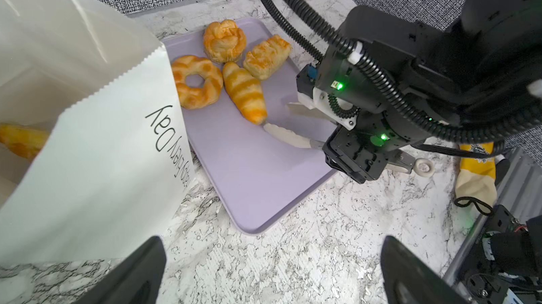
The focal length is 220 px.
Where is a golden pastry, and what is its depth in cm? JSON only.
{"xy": [224, 38], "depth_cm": 43.1}
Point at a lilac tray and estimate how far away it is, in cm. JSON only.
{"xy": [264, 174], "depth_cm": 38.0}
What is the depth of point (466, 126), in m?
0.155
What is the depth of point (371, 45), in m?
0.159
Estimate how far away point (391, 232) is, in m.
0.391
